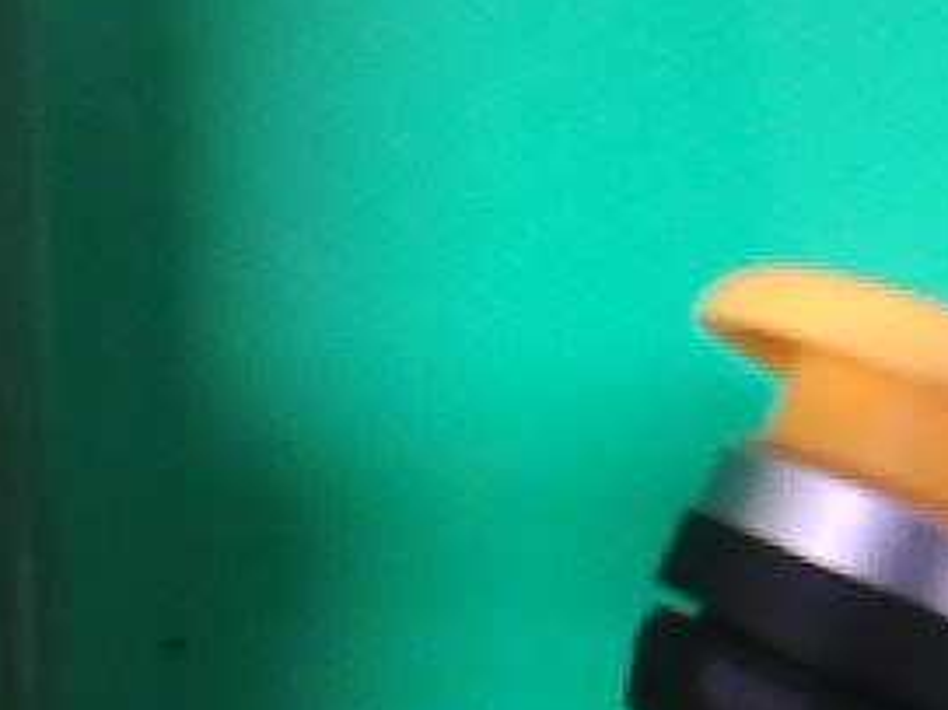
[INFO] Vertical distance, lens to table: 174 mm
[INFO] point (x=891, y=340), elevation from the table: 72 mm
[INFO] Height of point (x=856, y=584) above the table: 73 mm
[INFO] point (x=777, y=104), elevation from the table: 0 mm
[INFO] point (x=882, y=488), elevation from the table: 71 mm
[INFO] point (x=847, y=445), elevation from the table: 69 mm
